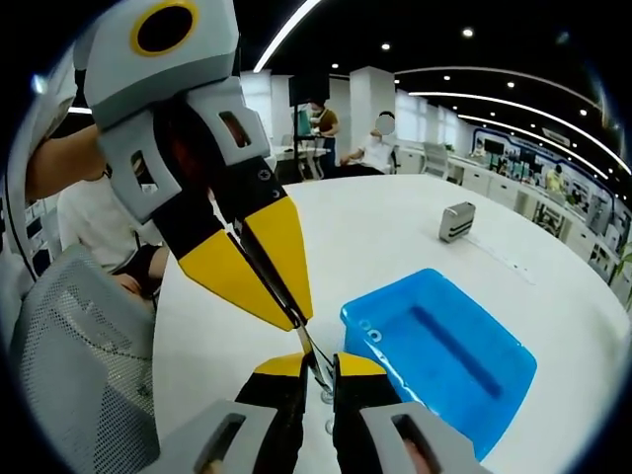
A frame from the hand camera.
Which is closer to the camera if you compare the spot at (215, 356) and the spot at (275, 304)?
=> spot at (275, 304)
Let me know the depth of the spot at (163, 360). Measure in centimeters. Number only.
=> 15.9
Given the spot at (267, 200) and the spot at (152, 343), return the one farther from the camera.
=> spot at (152, 343)
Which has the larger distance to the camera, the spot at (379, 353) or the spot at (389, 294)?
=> spot at (389, 294)
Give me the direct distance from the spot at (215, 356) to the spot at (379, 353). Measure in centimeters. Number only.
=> 16.2
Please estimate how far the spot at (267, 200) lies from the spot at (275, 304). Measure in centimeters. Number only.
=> 4.1
